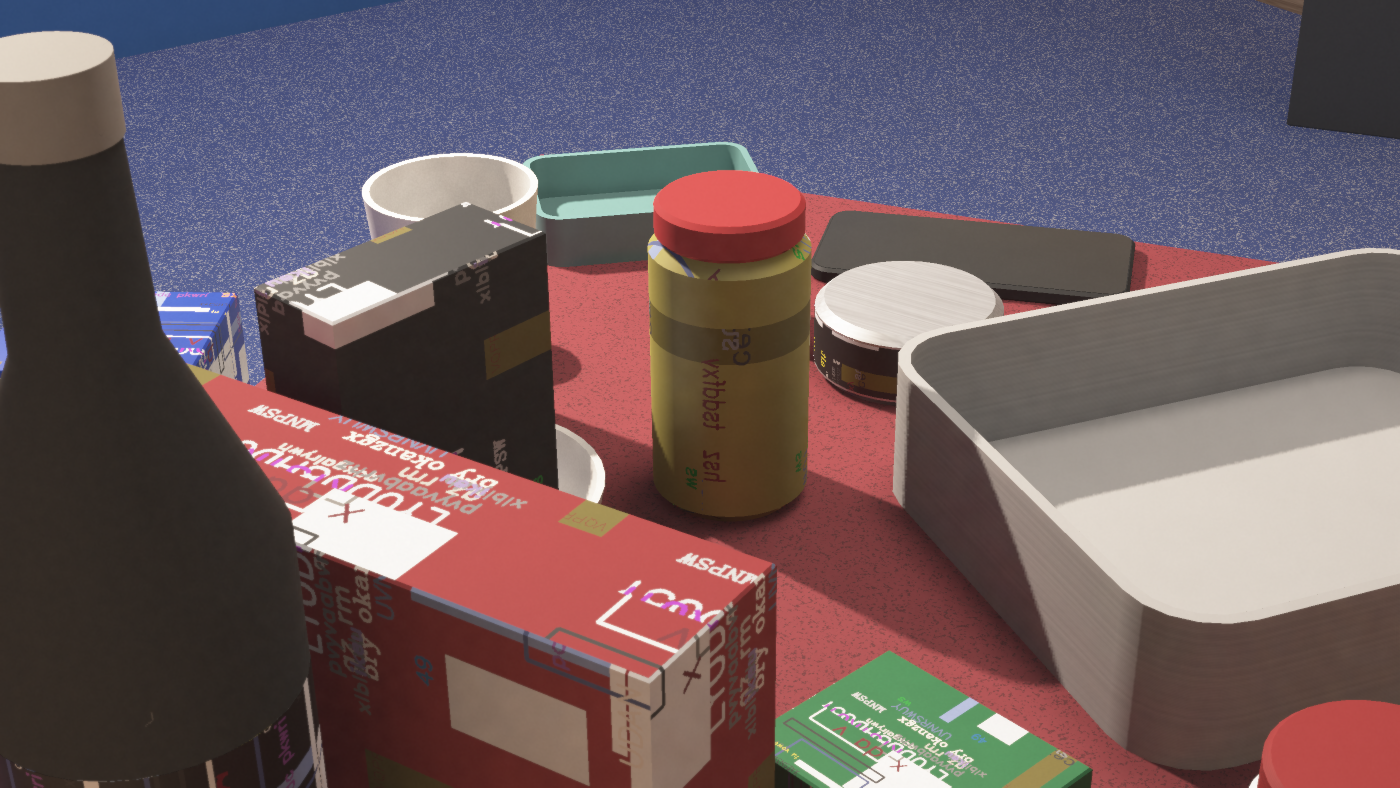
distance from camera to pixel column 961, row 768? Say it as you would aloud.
twenty-five inches
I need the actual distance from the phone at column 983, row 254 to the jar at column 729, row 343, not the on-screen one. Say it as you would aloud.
eleven inches
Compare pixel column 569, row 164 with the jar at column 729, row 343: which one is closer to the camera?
the jar at column 729, row 343
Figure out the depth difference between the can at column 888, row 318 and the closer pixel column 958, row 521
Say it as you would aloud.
five inches
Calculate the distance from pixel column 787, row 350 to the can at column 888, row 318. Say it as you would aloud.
five inches
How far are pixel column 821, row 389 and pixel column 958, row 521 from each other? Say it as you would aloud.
six inches
